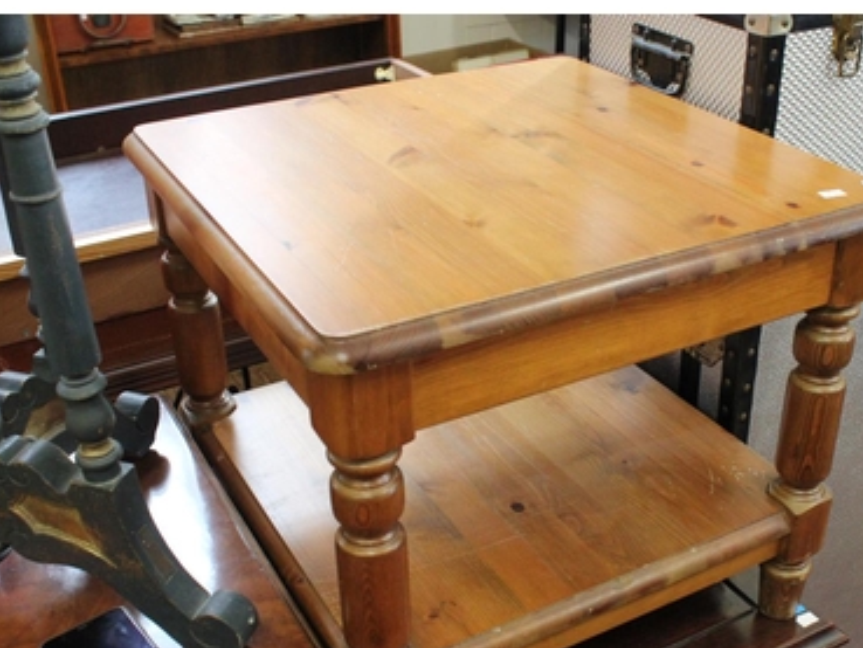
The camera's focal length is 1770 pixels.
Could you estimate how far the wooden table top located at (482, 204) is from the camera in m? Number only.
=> 1.52
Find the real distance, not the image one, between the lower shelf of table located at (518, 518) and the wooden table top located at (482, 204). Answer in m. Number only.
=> 0.36
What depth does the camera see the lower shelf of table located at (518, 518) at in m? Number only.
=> 1.73
